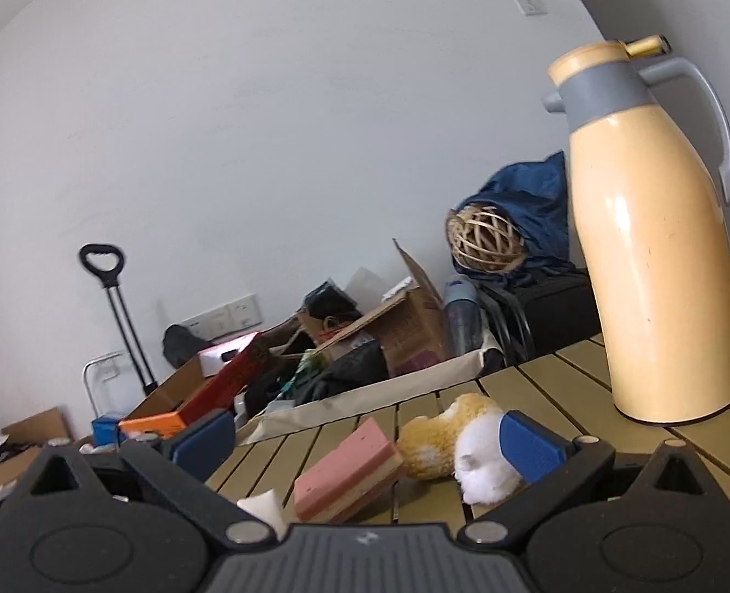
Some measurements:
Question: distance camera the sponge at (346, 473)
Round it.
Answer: 12 inches

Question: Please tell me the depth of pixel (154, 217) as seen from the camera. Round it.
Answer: 46 inches

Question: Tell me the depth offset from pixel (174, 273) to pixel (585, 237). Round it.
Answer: -35 inches

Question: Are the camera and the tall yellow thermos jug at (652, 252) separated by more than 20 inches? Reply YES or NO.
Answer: NO

